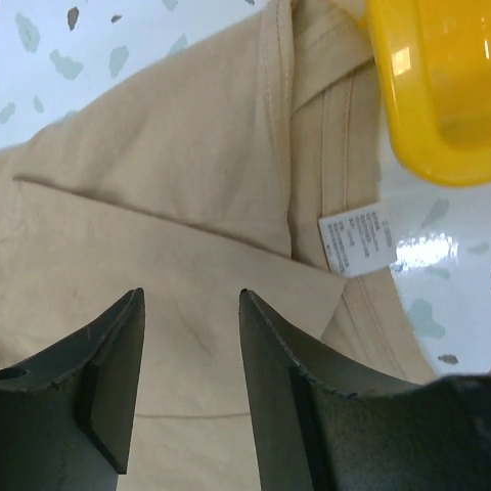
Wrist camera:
Would a gripper entering from the right border of the photo reach the yellow tray near <444, 51> sooner than one entering from the left border? Format: JSON
Answer: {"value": "yes"}
Turning the photo upside down by spinning it 180 degrees, on which side would the small white tag near <357, 239> appear, left or right? Format: JSON
Answer: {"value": "left"}
